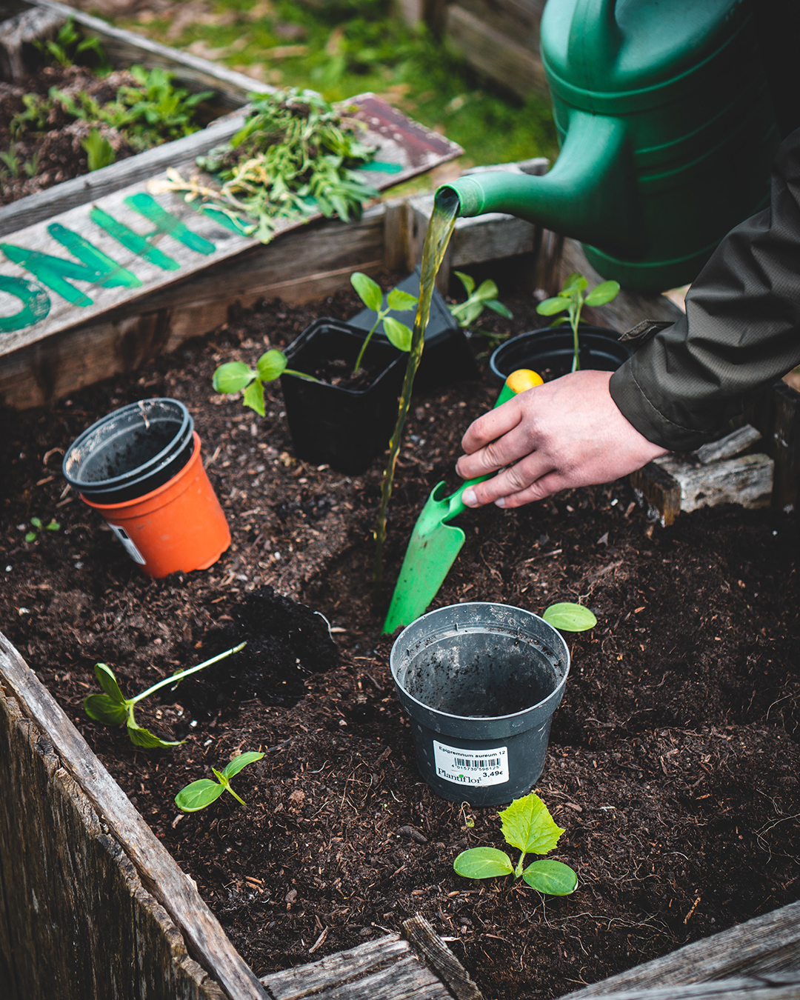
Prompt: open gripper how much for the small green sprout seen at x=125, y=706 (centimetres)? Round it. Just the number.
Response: 7

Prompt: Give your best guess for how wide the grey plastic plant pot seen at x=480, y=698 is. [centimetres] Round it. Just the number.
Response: 11

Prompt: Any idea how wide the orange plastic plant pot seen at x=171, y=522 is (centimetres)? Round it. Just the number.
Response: 9

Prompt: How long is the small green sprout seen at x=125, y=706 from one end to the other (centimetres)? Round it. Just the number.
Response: 12

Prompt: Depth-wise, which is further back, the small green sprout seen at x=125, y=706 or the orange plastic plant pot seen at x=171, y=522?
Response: orange plastic plant pot

